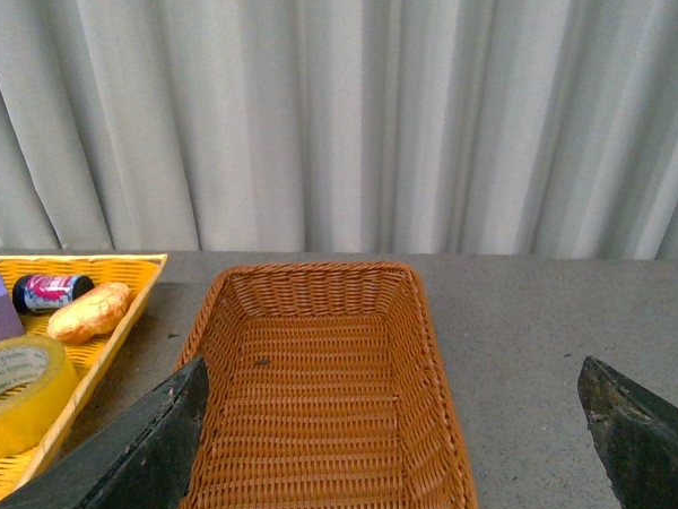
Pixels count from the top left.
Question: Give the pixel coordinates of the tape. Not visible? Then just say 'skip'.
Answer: x=14, y=408

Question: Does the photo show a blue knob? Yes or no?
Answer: No

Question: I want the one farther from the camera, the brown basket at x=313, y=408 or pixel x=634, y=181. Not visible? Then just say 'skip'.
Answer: pixel x=634, y=181

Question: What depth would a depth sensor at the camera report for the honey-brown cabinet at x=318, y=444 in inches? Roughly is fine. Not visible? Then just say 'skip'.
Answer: skip

